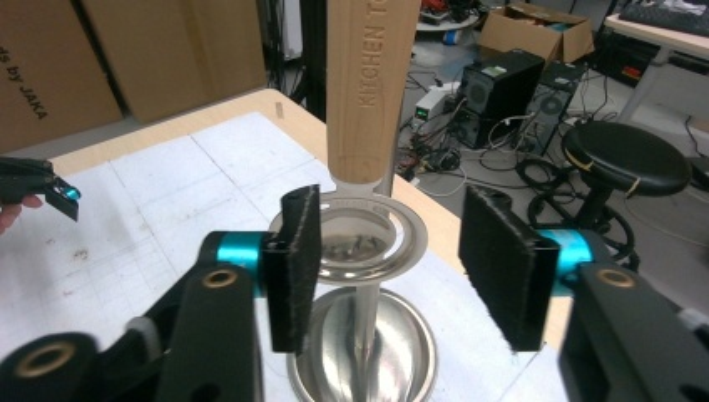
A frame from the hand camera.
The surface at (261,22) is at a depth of 2.1 meters.
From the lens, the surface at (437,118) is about 1.9 meters away.
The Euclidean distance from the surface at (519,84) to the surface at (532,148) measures 0.3 meters.
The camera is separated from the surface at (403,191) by 0.5 meters.
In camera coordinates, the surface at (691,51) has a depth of 1.1 meters.
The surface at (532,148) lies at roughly 1.6 meters from the camera.
